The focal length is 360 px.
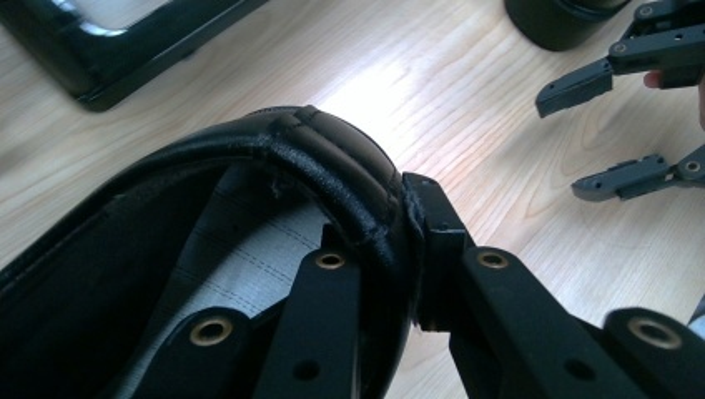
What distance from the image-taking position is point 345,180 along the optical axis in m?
0.082

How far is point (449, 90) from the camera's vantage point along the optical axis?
0.837ft

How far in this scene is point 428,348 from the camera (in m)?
0.208

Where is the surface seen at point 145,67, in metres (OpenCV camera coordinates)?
(-0.121, -0.078, 0.210)

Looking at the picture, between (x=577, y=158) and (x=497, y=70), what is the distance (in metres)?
0.087

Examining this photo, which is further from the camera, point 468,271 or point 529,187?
point 529,187

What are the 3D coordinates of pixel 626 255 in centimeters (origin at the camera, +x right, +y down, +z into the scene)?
(18.8, 3.8, 24.7)

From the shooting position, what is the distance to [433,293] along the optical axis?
8.3 cm

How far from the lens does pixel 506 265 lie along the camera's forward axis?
74 mm

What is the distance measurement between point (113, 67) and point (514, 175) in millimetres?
257

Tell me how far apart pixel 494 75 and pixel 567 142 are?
0.072 m

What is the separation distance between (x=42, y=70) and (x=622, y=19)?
0.429m

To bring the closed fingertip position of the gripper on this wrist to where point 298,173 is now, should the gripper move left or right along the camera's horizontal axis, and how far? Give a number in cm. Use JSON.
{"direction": "left", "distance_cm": 2.2}

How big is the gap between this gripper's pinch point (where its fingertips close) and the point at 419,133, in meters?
0.143

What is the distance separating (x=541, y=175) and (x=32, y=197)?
12.17 inches

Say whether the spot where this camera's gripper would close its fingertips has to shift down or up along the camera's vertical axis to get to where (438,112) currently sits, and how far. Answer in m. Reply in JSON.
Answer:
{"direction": "up", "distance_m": 0.068}

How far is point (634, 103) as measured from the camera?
0.928ft

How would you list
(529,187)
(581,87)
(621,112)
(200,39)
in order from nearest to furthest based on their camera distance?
(581,87) < (200,39) < (529,187) < (621,112)

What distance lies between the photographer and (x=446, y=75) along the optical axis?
10.16 inches

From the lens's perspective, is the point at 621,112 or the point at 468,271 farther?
the point at 621,112

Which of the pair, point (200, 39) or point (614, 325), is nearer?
point (614, 325)

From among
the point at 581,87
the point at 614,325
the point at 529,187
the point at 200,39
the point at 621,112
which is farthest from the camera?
the point at 621,112

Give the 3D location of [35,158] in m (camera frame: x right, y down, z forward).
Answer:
(-0.174, -0.023, 0.196)

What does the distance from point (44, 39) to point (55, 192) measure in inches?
3.39

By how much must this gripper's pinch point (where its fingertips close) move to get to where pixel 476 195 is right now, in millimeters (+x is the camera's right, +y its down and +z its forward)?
(72, -10, 125)

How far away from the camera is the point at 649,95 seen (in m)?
0.288

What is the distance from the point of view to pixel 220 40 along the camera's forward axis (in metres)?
0.234
